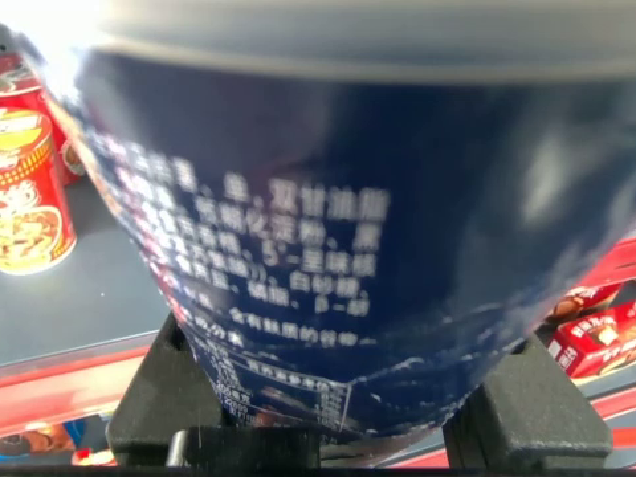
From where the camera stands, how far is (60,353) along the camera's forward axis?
27.8 centimetres

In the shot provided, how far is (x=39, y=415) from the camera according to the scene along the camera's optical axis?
0.268m

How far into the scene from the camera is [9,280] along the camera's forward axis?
324 millimetres

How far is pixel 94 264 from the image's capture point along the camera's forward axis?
0.340m

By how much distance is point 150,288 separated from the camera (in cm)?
32.4

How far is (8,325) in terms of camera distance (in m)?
0.293

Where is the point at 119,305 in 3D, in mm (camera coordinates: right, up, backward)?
(-147, -49, -311)

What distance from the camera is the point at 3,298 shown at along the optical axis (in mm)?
310

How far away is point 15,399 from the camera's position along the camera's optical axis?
0.846ft

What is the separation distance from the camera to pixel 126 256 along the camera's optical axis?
1.142ft

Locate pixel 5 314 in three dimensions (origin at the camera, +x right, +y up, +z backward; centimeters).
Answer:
(-22.7, -5.5, -30.0)
